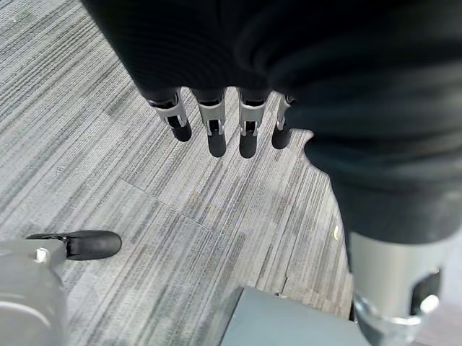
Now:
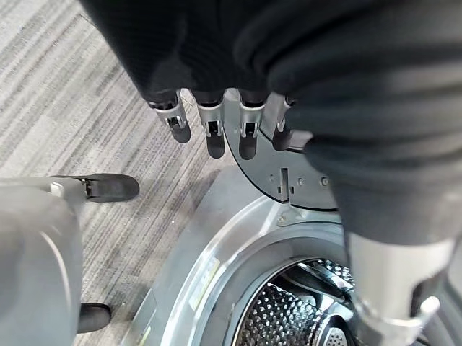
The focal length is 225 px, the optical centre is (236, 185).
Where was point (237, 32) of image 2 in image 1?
on the gripper
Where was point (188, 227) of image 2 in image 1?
out of view
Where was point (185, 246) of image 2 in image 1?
out of view
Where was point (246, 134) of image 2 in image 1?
on the gripper
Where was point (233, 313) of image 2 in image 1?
out of view
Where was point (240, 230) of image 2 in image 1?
out of view
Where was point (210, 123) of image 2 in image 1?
on the gripper
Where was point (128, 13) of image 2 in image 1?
on the gripper
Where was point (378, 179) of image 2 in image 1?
on the gripper
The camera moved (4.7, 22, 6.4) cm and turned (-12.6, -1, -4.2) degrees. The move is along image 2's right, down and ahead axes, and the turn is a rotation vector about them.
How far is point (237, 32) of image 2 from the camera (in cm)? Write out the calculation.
Same point in image 1: it moves with the camera, so can't triangulate
Estimated depth: about 5.8 cm
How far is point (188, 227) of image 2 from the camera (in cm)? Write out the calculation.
Same point in image 1: out of view, so can't triangulate
Estimated depth: about 57.1 cm
